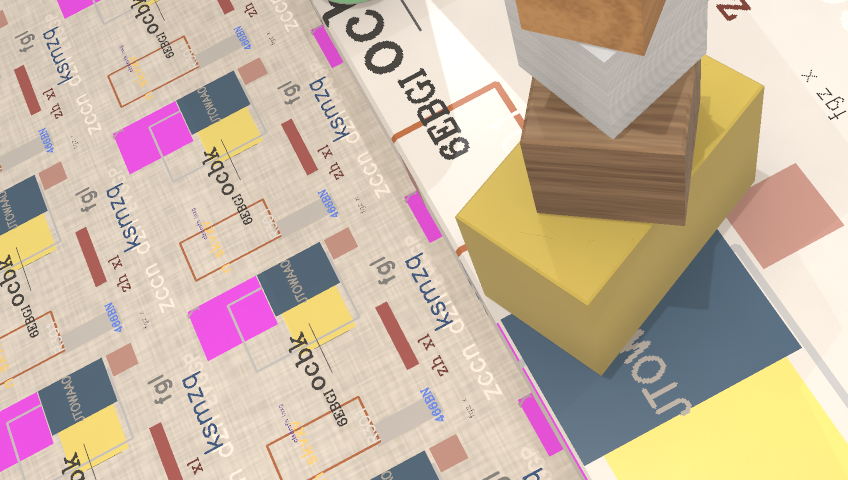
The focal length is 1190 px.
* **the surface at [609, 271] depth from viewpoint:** 404mm
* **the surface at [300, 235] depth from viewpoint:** 1247mm
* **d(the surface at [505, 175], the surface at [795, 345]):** 132mm
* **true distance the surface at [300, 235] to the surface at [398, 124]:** 724mm
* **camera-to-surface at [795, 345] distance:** 455mm
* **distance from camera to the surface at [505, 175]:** 428mm
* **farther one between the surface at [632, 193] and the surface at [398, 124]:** The surface at [398, 124]
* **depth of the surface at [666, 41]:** 349mm
